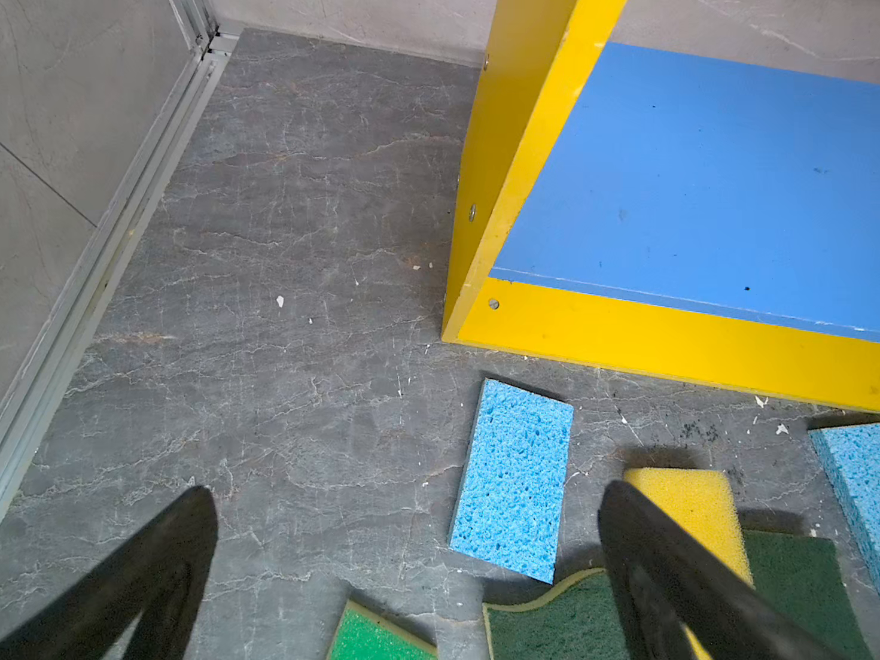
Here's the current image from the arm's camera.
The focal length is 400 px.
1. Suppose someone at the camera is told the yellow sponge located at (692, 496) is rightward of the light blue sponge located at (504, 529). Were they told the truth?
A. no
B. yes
B. yes
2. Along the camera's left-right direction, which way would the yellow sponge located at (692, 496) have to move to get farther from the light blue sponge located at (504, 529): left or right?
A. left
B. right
B. right
